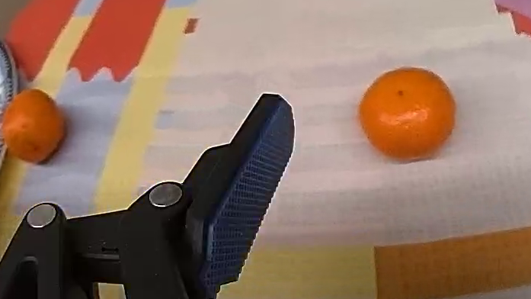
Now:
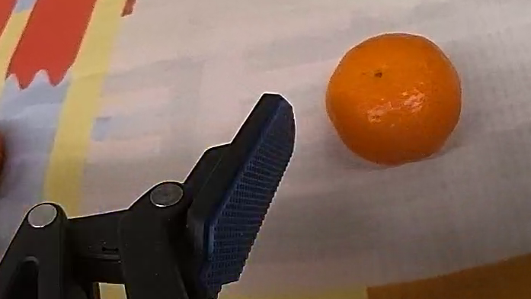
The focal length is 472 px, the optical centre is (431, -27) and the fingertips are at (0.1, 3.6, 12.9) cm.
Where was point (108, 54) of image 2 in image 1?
[171, 62]
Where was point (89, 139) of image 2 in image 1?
[152, 127]
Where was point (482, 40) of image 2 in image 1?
[473, 80]
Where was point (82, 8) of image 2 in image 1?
[145, 21]
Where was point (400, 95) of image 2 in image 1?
[414, 108]
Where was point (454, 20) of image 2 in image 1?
[454, 64]
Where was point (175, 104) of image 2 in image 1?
[231, 106]
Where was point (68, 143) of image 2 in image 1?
[132, 128]
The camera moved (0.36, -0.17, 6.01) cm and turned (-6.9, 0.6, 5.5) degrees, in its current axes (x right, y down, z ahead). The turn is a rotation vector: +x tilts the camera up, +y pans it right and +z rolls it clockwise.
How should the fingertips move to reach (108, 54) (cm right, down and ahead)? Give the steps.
In image 1: (171, 62)
Lens distortion: too large to triangulate
Depth by eye ≈ 17.9 cm
Right of the camera ≈ -15.0 cm
Down from the camera ≈ 3.8 cm
Offset = (right, down, depth) - fingertips = (-15.0, 3.8, 17.9) - (0.1, 3.6, 12.9) = (-15.1, 0.2, 5.0) cm
Between the fingers? no
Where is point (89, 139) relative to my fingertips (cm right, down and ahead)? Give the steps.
In image 1: (152, 127)
Lens distortion: too large to triangulate
Depth by eye ≈ 14.8 cm
Right of the camera ≈ -14.2 cm
Down from the camera ≈ 6.9 cm
Offset = (right, down, depth) - fingertips = (-14.2, 6.9, 14.8) - (0.1, 3.6, 12.9) = (-14.3, 3.3, 1.9) cm
Between the fingers? no
